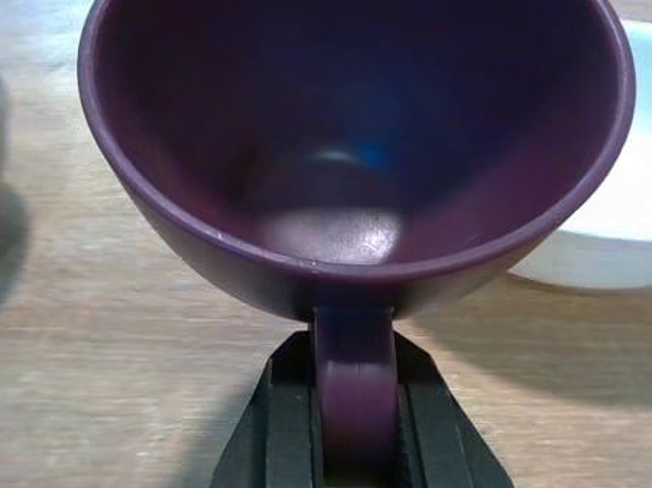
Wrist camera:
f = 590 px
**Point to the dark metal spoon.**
The camera can't see the dark metal spoon from here.

**What is the distance between the camera and pixel column 605, row 142? Round it. Use a full sentence.**
Seen from the camera, pixel column 605, row 142 lies at a depth of 9 centimetres.

**At which pixel can you see a maroon cup, and how far away, in centimetres?**
column 354, row 122, 15 centimetres

